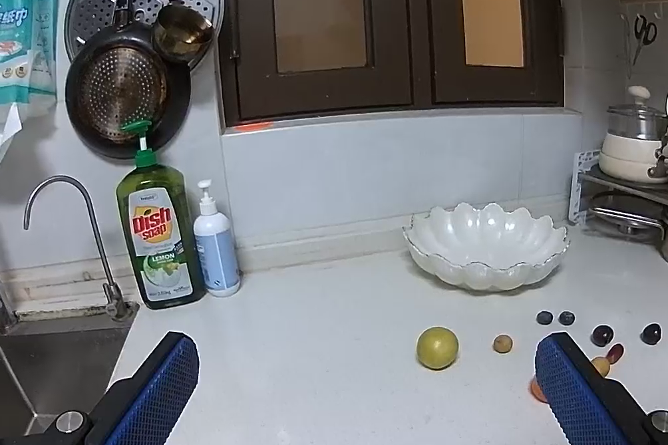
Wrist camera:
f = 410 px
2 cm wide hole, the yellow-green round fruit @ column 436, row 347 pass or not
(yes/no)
no
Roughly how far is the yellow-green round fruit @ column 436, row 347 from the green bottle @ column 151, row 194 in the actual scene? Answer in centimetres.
Roughly 44.6 cm in a straight line.
